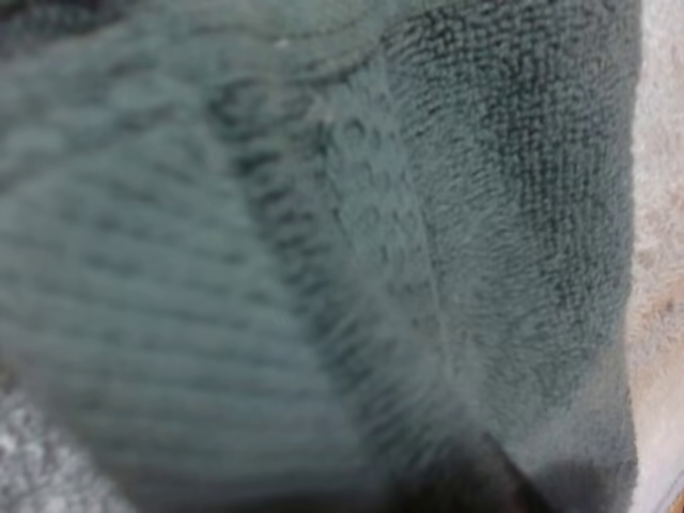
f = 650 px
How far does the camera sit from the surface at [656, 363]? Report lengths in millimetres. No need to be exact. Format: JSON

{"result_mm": 244}

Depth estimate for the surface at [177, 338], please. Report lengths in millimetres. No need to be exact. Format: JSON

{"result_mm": 67}

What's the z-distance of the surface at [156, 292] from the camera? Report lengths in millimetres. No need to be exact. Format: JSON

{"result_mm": 65}

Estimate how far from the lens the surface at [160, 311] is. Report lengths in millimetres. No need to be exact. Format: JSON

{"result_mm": 66}

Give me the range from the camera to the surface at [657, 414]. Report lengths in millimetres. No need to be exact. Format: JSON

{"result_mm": 284}

